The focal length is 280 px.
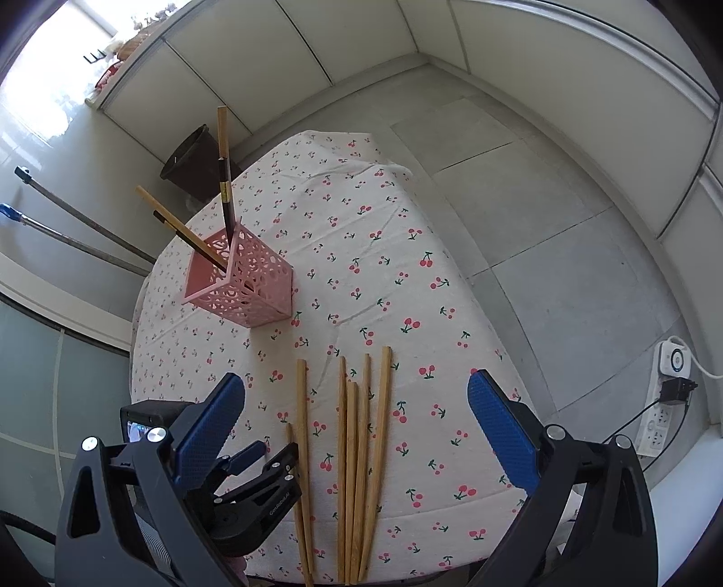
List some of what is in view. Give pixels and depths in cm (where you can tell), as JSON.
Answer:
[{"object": "grey tiled floor", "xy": [564, 225], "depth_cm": 44.6}, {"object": "table", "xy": [406, 280], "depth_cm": 26.2}, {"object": "holder", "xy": [239, 280], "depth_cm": 23.2}, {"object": "dark bin", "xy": [192, 158], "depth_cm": 74.2}, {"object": "power strip", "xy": [659, 420]}]

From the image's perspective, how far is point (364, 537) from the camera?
179mm

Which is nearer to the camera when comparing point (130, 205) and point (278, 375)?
point (278, 375)

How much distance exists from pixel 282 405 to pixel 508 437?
0.240 m

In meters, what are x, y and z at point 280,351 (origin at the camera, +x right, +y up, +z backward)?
(-0.082, -0.058, -0.292)

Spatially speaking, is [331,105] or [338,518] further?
[331,105]

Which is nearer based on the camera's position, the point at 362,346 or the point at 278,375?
the point at 362,346

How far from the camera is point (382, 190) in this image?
320 millimetres

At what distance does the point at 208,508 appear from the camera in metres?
0.114

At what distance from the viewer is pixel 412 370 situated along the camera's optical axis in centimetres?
22.8

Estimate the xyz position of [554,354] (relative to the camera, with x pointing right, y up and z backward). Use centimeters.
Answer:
(34.1, -9.7, -38.5)

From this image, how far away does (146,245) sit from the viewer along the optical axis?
748mm

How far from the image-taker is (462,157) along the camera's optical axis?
0.611 m

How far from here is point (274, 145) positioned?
102.1 centimetres

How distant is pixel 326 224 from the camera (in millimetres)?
333

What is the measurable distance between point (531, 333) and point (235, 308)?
0.458 meters

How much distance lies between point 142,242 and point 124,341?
0.441m

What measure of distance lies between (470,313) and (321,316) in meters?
0.147
